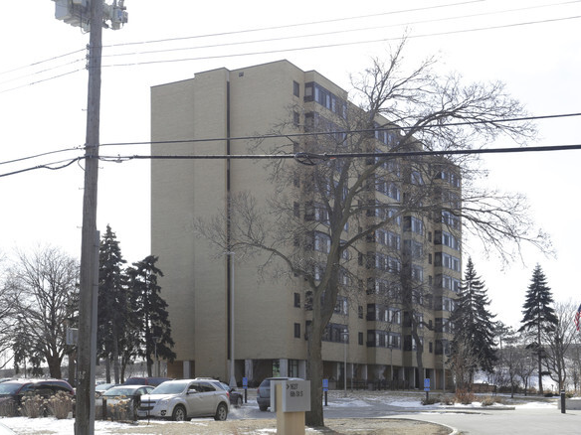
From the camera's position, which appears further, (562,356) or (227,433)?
(562,356)

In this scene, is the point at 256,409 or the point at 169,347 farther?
the point at 169,347

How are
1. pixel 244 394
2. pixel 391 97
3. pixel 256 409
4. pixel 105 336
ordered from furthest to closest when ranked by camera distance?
pixel 105 336 → pixel 244 394 → pixel 256 409 → pixel 391 97

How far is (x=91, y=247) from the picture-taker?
16845 mm

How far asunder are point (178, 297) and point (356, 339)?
1885 cm

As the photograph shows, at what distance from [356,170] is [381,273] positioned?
139ft

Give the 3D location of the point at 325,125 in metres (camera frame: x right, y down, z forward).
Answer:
(1.23, -3.20, 26.59)

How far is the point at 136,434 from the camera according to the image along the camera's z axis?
20.8 m

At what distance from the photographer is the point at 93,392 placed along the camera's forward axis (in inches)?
654

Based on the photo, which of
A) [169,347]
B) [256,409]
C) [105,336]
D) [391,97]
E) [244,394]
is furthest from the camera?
[169,347]

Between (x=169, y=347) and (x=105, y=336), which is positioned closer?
(x=105, y=336)

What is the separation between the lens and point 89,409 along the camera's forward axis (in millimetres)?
16533

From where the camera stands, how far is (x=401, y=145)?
80.5ft

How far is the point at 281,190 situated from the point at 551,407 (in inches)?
928

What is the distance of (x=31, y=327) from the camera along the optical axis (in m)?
63.0

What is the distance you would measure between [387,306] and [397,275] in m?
4.88

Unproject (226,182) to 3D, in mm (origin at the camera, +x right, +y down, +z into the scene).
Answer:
(-5778, -3181, 68898)

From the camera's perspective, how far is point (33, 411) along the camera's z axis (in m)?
26.0

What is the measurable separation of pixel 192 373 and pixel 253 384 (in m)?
7.88

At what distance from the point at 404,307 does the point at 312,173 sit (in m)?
46.1

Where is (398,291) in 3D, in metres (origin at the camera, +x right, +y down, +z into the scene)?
(9.53, 6.54, 67.46)

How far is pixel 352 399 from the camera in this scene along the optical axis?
50.5 meters

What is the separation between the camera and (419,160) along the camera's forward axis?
2469 centimetres
